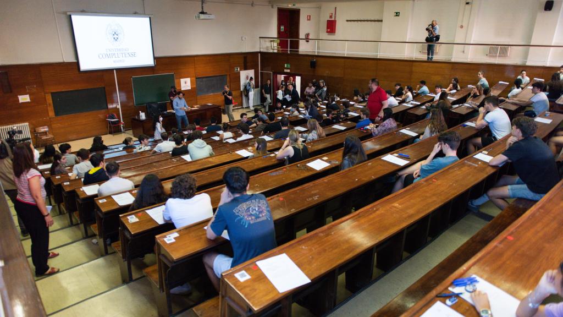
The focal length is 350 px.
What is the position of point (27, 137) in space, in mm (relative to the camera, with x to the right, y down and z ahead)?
(-7114, -578, 9891)

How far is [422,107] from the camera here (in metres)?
8.16

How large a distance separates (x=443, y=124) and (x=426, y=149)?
3.10 feet

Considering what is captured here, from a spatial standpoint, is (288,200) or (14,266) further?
(288,200)

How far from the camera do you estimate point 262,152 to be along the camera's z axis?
5590mm

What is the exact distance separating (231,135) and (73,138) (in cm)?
619

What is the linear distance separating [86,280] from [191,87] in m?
10.5

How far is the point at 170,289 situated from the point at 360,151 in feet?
9.03

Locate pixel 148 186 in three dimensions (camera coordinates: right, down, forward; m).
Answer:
(-1.39, 0.29, 3.68)

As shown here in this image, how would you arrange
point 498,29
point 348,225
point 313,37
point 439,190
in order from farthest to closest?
point 313,37 → point 498,29 → point 439,190 → point 348,225

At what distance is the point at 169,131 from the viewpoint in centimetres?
1161

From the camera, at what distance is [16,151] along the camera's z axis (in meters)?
3.38

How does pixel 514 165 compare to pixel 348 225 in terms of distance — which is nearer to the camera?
pixel 348 225

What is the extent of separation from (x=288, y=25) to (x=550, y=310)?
16601 millimetres

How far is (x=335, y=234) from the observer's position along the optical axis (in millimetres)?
2682

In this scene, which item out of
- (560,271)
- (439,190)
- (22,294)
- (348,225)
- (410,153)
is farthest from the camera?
(410,153)

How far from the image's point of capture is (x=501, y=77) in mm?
10031

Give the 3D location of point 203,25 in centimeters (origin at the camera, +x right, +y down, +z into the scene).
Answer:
(-293, -499, 1320)

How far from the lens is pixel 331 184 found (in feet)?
12.4

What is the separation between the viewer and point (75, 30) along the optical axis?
33.3 feet

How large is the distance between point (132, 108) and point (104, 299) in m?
9.79

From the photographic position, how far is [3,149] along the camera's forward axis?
4.16 m

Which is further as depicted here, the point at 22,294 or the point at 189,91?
the point at 189,91
